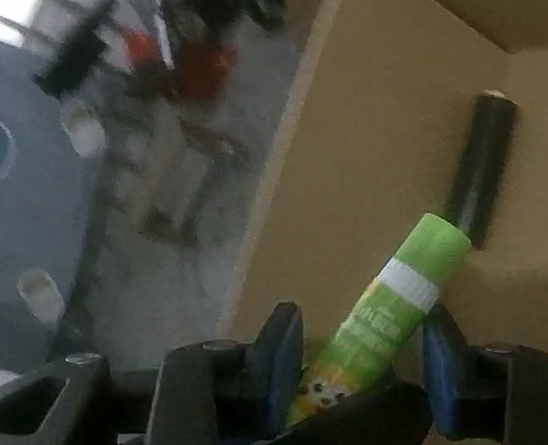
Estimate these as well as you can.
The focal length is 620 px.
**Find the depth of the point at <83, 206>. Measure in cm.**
212.5

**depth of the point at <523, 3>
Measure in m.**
0.264

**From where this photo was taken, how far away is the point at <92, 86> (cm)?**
208.7

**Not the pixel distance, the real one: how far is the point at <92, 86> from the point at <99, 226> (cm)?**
50.1

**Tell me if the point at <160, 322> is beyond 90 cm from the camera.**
yes

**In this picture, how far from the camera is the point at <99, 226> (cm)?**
223.1

